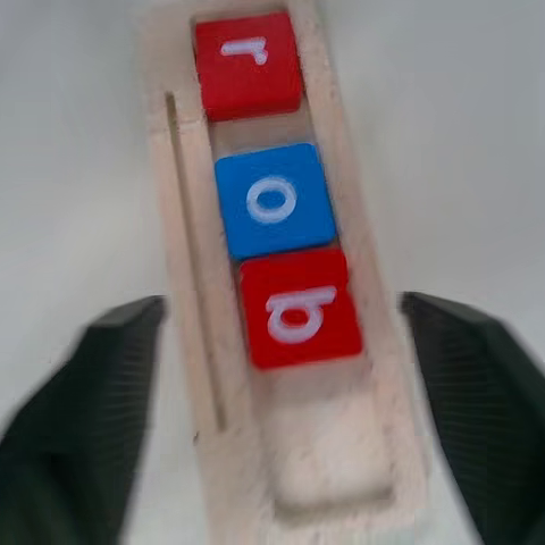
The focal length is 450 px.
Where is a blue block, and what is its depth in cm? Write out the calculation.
Position in the image: (273, 190)
Endpoints: (222, 210), (325, 190)
Size in pixels = sqrt((325 - 222)^2 + (210 - 190)^2) = 105 px
Physical size ≈ 3.0 cm
Depth = focal length * physical size / size in pixels = 450 * 3.0 / 105 = 12.9 cm
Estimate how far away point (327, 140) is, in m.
0.134
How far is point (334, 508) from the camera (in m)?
0.115
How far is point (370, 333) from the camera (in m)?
0.122
